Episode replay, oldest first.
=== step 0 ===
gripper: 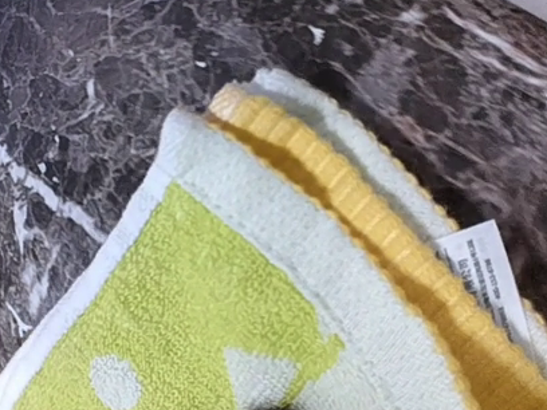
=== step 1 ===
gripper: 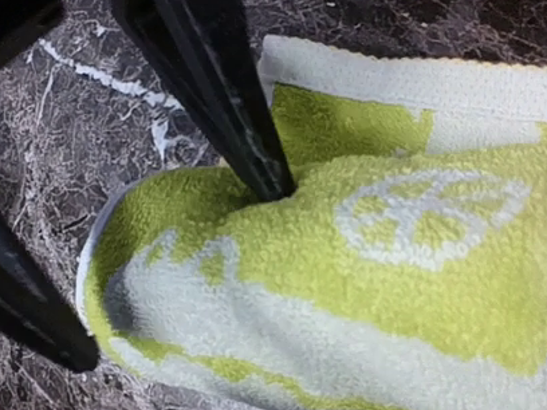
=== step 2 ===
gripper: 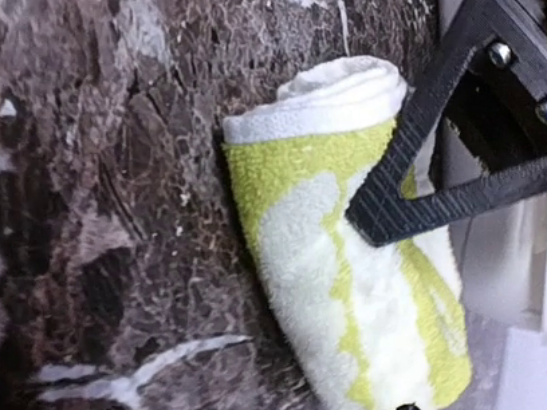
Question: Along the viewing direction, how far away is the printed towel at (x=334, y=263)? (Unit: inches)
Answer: 5 in

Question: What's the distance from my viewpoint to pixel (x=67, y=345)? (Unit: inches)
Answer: 4 in

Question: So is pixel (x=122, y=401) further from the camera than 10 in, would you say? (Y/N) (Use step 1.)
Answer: N

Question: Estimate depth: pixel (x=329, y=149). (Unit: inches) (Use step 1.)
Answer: 5 in

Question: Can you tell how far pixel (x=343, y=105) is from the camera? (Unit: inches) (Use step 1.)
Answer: 5 in

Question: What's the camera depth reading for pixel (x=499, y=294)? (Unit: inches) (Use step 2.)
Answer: 10 in

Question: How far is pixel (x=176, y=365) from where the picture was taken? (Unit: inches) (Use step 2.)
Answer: 5 in

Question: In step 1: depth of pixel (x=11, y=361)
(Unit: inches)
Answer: 8 in

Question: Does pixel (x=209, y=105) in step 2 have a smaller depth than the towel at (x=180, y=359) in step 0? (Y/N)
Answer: N

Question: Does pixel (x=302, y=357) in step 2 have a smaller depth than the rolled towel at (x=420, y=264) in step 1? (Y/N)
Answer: N

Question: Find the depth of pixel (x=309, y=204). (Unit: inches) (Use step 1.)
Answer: 3 in

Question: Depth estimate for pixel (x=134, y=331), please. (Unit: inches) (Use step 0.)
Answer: 4 in

